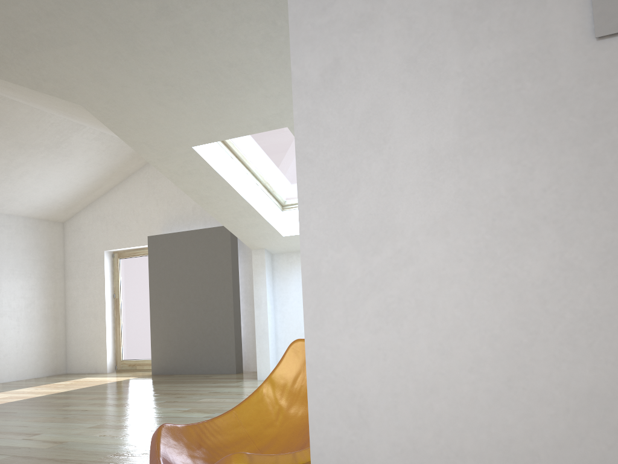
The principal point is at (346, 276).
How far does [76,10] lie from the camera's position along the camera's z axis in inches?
150

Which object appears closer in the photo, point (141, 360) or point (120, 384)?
point (120, 384)

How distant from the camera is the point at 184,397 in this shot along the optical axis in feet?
18.9

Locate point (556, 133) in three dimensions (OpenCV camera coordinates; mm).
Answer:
(247, -168, 629)

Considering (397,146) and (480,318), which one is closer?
(480,318)

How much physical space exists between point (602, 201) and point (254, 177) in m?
5.82

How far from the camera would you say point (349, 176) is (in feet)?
2.39

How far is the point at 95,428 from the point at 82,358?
5.99 meters

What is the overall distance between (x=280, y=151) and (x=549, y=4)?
530 cm

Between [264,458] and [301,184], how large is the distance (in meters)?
0.81

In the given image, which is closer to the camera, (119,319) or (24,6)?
(24,6)

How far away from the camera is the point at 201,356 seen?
8228 millimetres

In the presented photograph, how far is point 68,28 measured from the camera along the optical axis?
395cm

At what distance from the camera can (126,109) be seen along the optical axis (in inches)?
187

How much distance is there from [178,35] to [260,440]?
3.26m

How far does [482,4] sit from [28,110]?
25.7 feet

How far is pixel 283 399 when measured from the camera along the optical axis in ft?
6.35

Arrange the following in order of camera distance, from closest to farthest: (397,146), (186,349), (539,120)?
(539,120), (397,146), (186,349)

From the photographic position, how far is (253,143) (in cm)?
566

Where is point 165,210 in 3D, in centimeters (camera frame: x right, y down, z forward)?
(-304, -111, 902)

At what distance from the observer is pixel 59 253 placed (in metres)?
9.80

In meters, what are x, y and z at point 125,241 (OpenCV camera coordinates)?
(-3.84, -0.61, 9.33)

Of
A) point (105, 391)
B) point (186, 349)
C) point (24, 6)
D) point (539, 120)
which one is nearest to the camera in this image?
point (539, 120)
